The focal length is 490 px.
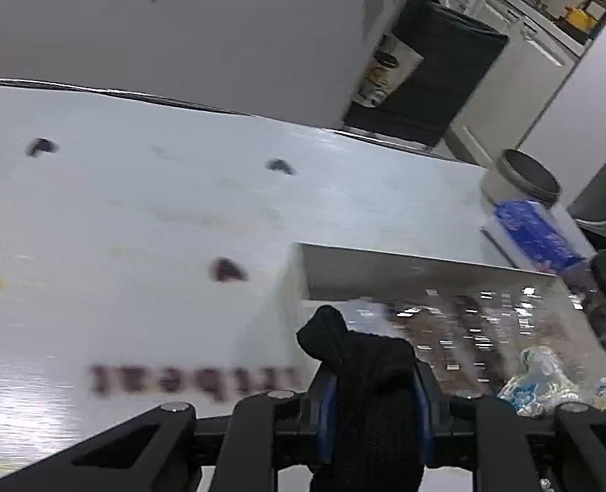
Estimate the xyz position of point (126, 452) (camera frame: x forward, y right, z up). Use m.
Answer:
(0.086, -0.036, -0.040)

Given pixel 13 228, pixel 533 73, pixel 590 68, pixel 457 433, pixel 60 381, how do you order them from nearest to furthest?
pixel 457 433, pixel 60 381, pixel 13 228, pixel 590 68, pixel 533 73

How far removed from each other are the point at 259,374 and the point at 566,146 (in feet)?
6.302

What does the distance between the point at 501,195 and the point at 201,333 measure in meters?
0.482

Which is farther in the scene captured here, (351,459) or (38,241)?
(38,241)

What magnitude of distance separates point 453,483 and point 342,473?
258 mm

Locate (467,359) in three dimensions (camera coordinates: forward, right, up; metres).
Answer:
(0.406, 0.145, -0.102)

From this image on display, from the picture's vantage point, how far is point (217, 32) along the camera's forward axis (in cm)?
108.2

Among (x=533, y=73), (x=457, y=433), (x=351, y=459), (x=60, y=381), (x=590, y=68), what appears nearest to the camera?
(x=457, y=433)

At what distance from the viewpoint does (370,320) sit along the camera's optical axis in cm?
41.4

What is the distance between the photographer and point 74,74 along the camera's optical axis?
3.471ft

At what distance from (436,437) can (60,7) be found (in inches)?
46.91

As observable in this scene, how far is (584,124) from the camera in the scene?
1713 mm

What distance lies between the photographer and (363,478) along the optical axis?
0.117 m

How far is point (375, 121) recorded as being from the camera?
1427 millimetres

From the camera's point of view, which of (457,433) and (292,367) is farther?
(292,367)

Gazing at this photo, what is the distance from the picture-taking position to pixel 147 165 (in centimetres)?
45.8

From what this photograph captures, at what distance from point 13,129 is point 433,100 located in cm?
127.2

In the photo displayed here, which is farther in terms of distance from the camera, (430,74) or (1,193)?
(430,74)

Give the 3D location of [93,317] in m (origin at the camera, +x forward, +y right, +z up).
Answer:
(0.326, -0.153, -0.050)

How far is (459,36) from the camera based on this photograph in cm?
125.2

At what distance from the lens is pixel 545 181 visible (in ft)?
2.198

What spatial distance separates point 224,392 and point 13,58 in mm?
1089
